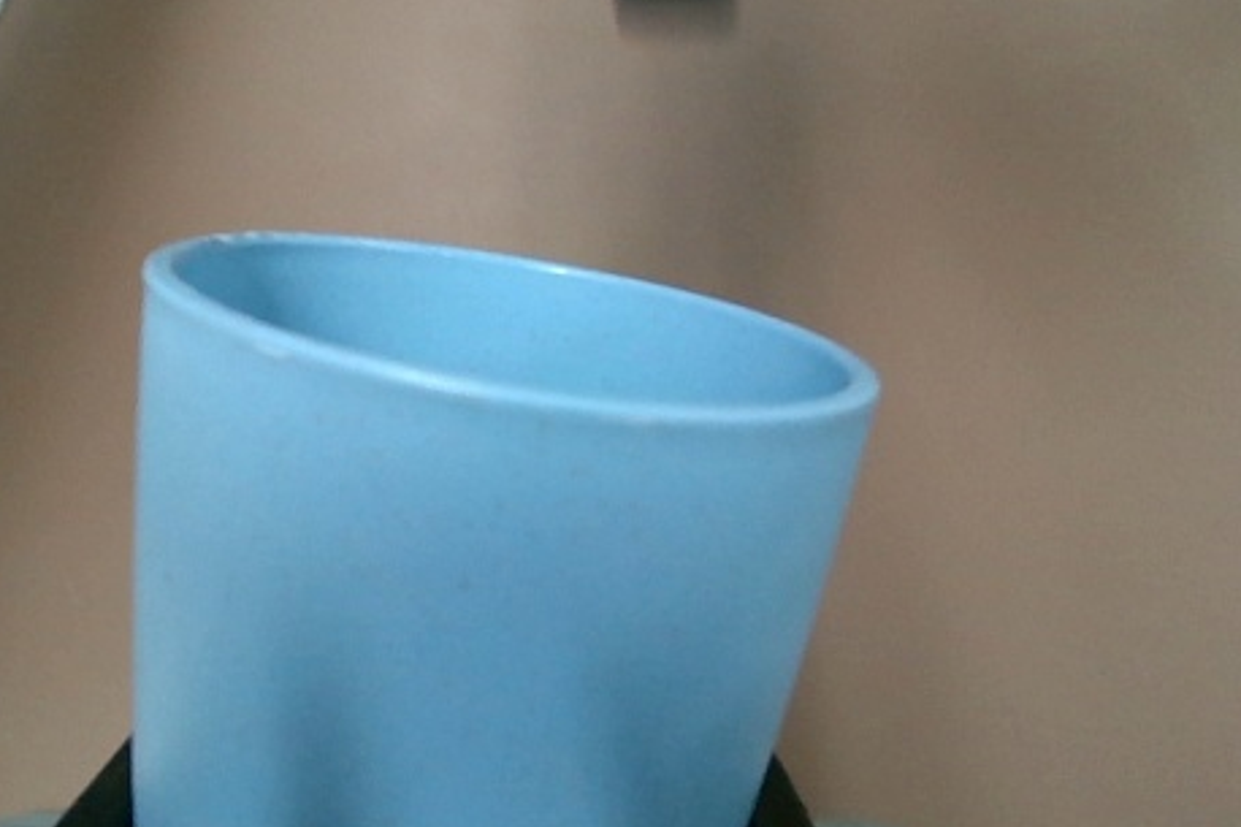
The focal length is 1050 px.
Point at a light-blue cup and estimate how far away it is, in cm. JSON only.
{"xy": [491, 519], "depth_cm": 8.4}
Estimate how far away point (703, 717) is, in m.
0.099
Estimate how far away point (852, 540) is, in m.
0.480
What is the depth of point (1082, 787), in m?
0.423
